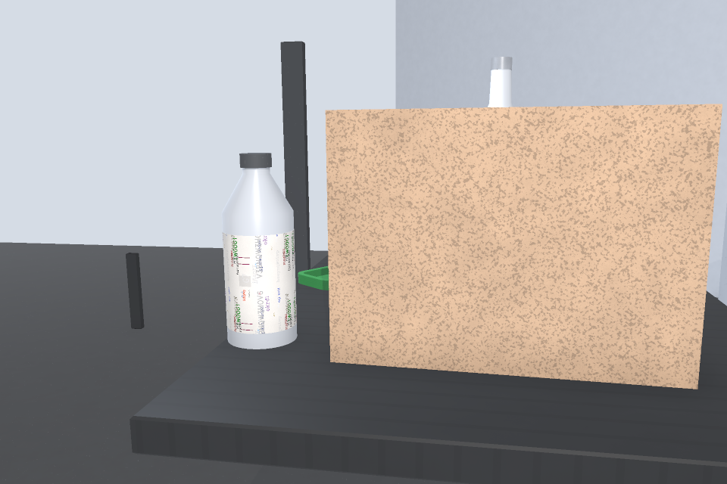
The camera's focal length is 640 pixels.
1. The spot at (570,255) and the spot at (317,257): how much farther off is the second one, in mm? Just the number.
4726
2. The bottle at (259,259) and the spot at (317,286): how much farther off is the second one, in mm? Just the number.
239
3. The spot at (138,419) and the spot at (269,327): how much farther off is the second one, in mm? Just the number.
138
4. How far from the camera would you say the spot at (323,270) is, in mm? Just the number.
893
